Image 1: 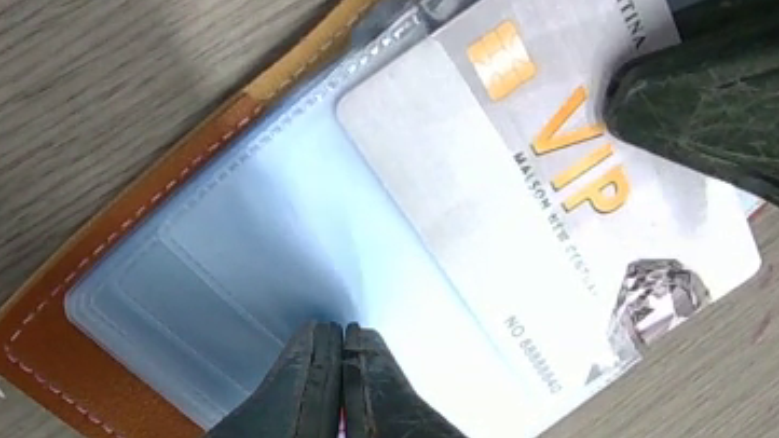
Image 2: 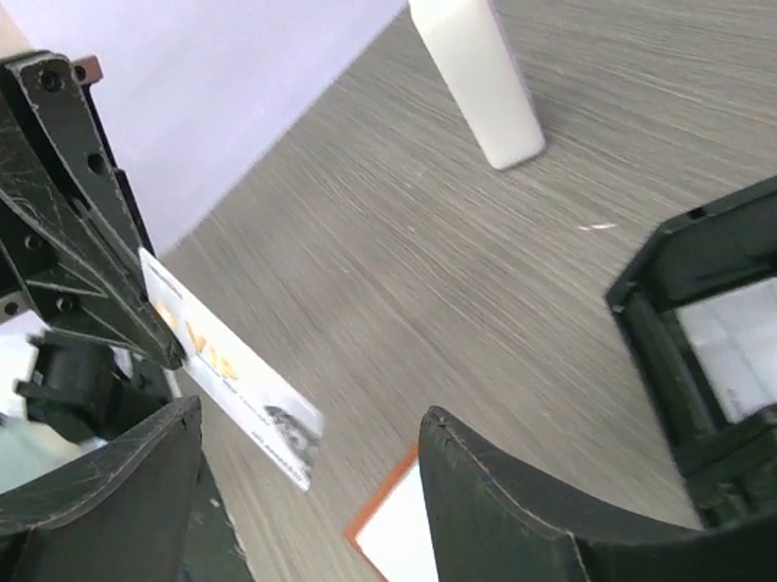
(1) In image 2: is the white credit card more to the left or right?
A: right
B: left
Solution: B
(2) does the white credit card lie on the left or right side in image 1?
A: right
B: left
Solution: A
